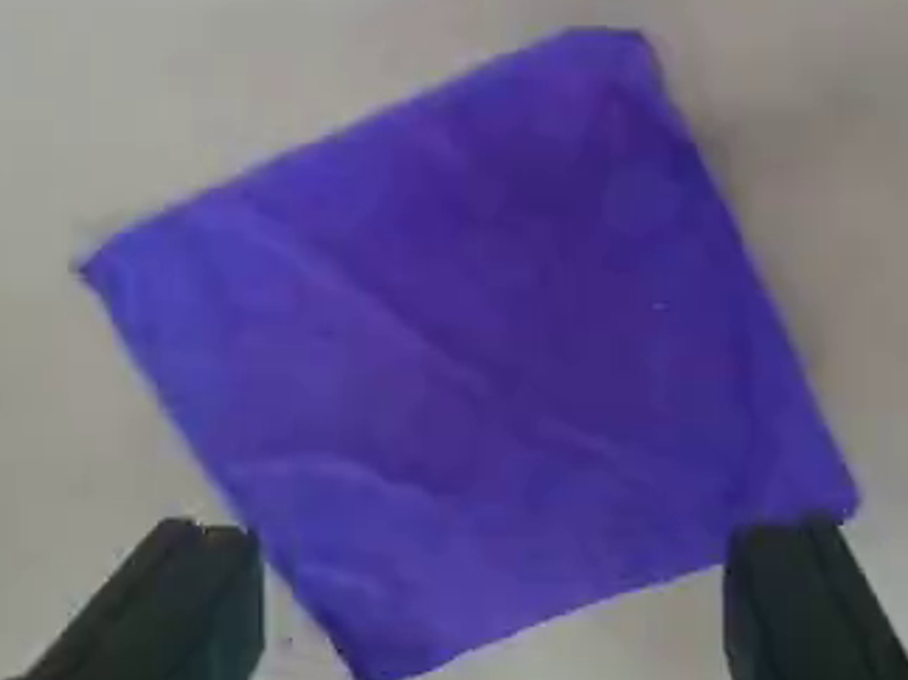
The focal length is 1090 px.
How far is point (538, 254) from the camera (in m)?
0.501
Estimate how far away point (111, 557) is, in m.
0.565
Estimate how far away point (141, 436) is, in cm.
53.8
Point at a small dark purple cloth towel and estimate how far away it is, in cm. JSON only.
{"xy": [465, 344], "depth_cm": 51.8}
